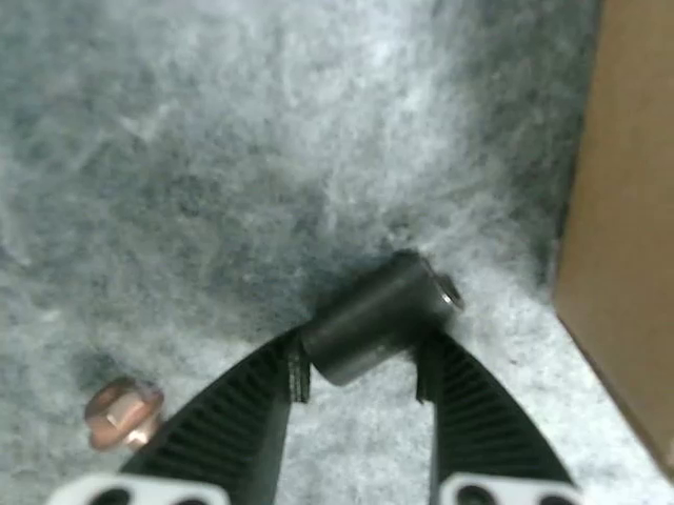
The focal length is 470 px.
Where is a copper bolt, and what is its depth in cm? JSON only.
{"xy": [124, 412], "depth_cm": 13.1}
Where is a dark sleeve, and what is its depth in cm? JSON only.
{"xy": [377, 317], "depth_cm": 11.7}
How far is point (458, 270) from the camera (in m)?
0.126
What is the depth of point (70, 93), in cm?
10.6
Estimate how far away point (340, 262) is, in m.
0.124
